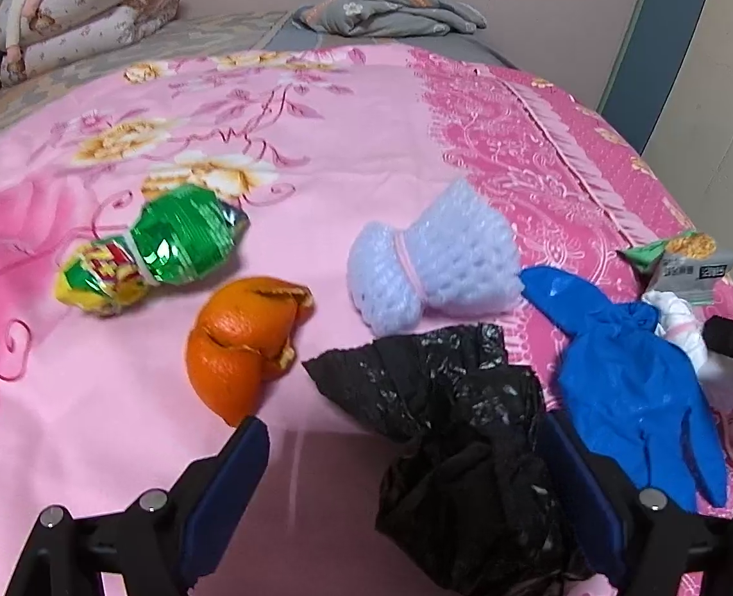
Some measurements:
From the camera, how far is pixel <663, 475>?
It's 5 inches away.
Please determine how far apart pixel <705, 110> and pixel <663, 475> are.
It comes to 52 inches.
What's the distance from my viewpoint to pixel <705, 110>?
Maybe 31 inches.
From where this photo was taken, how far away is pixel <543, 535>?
3 inches or so.
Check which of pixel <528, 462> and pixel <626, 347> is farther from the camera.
Pixel <626, 347> is deeper.
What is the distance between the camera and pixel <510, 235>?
Approximately 6 inches.
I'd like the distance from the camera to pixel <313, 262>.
About 8 inches.
